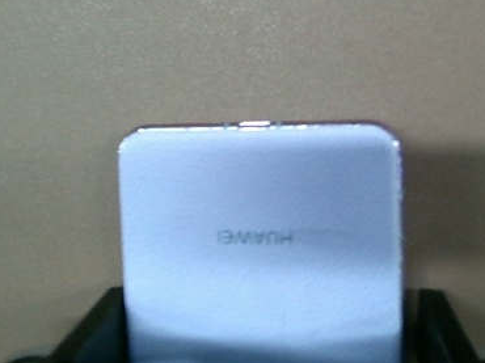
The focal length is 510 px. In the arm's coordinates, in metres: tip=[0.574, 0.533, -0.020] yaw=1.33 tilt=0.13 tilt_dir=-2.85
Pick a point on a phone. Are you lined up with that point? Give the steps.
Phone: pixel (261, 264)
Where the gripper would land: (281, 305)
Offset right in the picture ≈ -0.001 m
Offset up in the picture ≈ 0.024 m
Picture right, in the arm's axes = (cos(yaw), sin(yaw)) = (cos(1.33), sin(1.33)) = (0.238, 0.971)
Picture up, in the arm's axes = (-sin(yaw), cos(yaw)) = (-0.971, 0.238)
Move = offset right · picture right + offset up · picture up = -0.001 · (0.238, 0.971) + 0.024 · (-0.971, 0.238) = (-0.024, 0.005) m
Target = tip + move = (0.574, 0.533) + (-0.024, 0.005) = (0.550, 0.538) m
Distance to move = √((-0.024)² + 0.005²) = 0.025 m
Lined up (within 0.02 m)? 0.025 ≥ 0.02, so no
